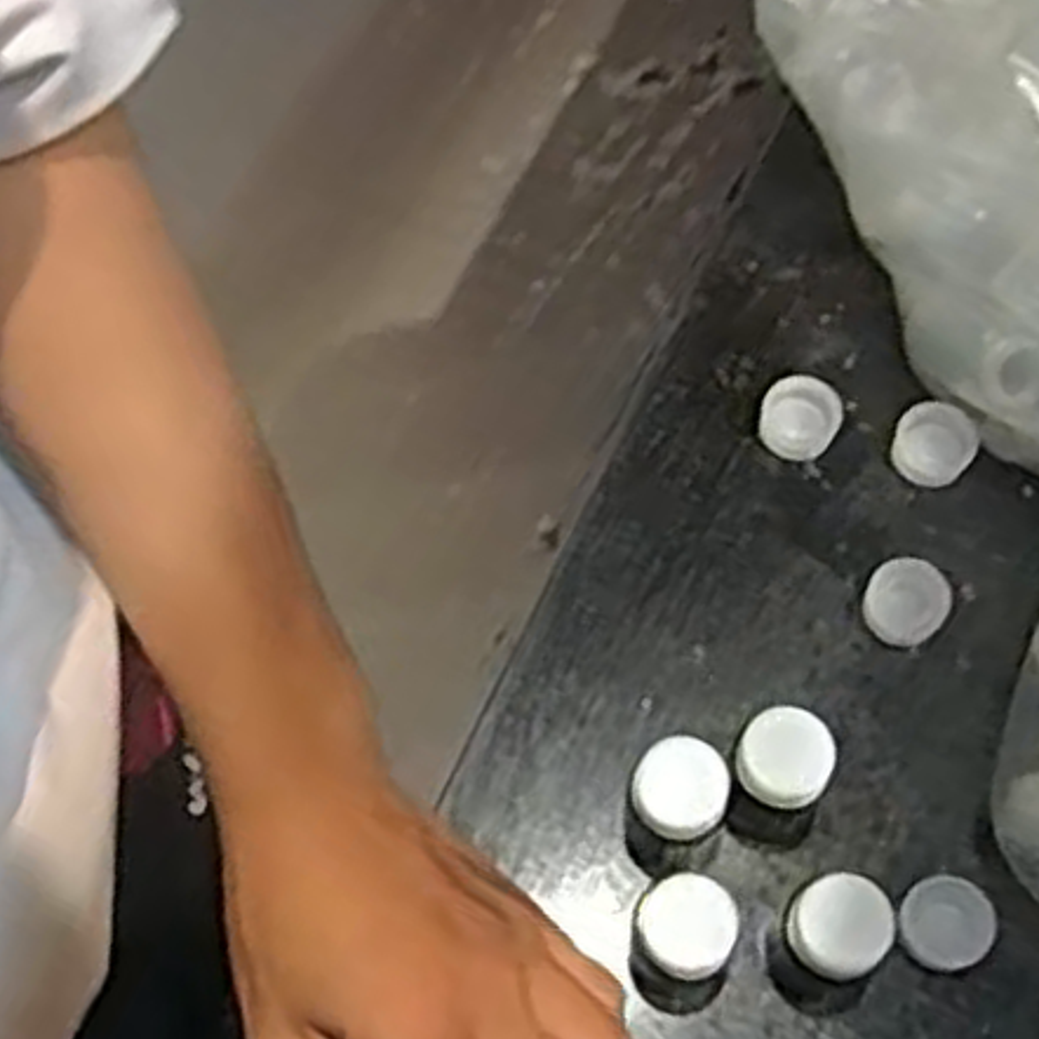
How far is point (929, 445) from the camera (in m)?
0.487
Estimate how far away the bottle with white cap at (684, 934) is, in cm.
40.4
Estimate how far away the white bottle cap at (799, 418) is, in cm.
49.9
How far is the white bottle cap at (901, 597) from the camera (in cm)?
47.2
